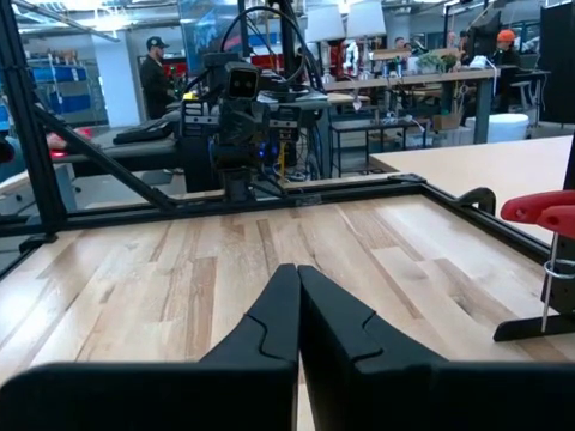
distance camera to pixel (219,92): 61 cm
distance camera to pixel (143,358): 37 cm
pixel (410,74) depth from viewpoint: 272 cm
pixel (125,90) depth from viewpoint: 418 cm
